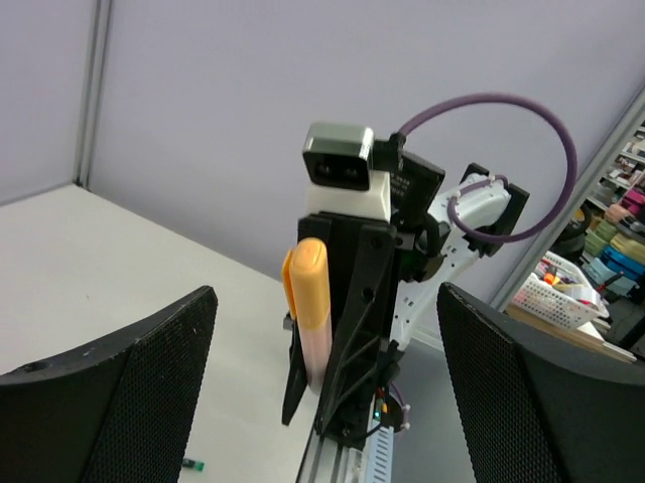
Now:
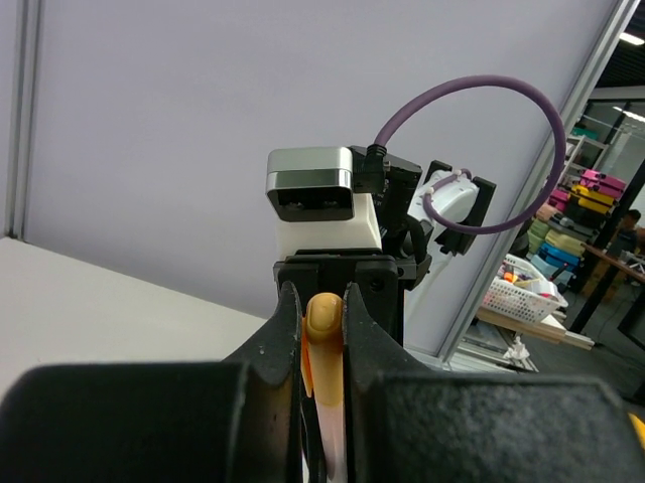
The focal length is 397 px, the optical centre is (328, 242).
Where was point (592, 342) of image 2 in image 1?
[633, 357]
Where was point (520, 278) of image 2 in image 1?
[562, 281]
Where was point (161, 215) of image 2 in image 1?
[208, 178]
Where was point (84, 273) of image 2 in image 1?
[135, 224]
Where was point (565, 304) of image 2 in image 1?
[606, 314]
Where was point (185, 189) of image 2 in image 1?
[232, 156]
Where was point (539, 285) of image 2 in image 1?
[581, 291]
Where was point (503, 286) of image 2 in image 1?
[540, 287]
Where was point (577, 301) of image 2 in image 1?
[635, 313]
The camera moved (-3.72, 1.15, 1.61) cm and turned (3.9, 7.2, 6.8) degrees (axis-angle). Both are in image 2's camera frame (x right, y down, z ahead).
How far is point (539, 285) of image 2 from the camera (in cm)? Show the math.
Match in image 1: (581, 291)
Lens distortion: small
With the camera's turn undone = (581, 291) rotated by (-3.9, -7.2, -6.8) degrees = (523, 289)
Shift in x = 523 - 539 = -16 px
Pixels from centre = 523 - 328 = 195 px
Depth = (focal length * move right - pixels from centre * move ahead) / shift = (397 * (-3.72) - 195 * 1.61) / (-16) = (-1476.84 - 313.95) / (-16) = -1790.79 / (-16) = 111.9 cm
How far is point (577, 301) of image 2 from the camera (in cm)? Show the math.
Match in image 1: (635, 313)
Lens distortion: small
With the camera's turn undone = (635, 313) rotated by (-3.9, -7.2, -6.8) degrees = (572, 302)
Shift in x = 572 - 577 = -5 px, too small to triangulate
Estimated depth ≈ 420.3 cm
